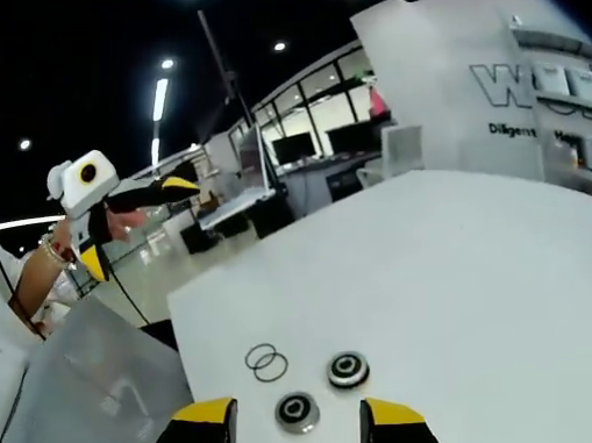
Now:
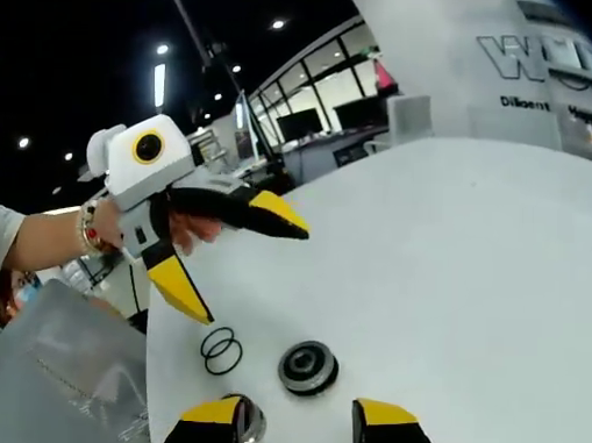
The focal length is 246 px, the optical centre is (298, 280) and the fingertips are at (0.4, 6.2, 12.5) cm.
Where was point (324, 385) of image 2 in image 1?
[361, 381]
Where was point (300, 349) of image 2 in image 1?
[342, 356]
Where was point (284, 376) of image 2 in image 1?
[332, 376]
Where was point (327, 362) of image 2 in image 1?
[362, 365]
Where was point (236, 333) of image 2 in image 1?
[277, 348]
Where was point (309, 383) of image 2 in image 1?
[352, 379]
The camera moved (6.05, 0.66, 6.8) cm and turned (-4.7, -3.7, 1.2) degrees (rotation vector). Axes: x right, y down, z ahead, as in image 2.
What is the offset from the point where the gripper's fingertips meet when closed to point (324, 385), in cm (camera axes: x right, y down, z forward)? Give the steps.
In image 1: (361, 381)
Lens distortion: too large to triangulate
Depth ≈ 15.3 cm
Right of the camera ≈ 1.7 cm
Down from the camera ≈ 7.0 cm
Offset = (right, down, depth) − fingertips = (1.7, 7.0, 15.3) − (0.4, 6.2, 12.5) = (1.3, 0.8, 2.8) cm
Is that point where the fingertips would close? no
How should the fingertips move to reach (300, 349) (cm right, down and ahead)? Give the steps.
In image 1: (342, 356)
Lens distortion: small
With the camera's turn undone = (342, 356) rotated by (4.7, 3.7, -1.2) degrees = (359, 334)
Shift in x = 359 − 300 = 59 px
Pixels from centre = 359 − 298 = 61 px
Depth = (focal length × move right − pixels from centre × move ahead) / shift = (246 × 6.05 − 61 × 6.8) / 59 = (1488.3 − 414.8) / 59 = 1073.5 / 59 = 18.2 cm
Right of the camera = (x − centre x) × depth / focal length = (300 − 298) × 18.2 / 246 = 0.1 cm
Down from the camera = (y − centre y) × depth / focal length = (349 − 280) × 18.2 / 246 = 5.1 cm
Offset = (right, down, depth) − fingertips = (0.1, 5.1, 18.2) − (0.4, 6.2, 12.5) = (-0.3, -1.1, 5.7) cm
Is that point where the fingertips would close? no
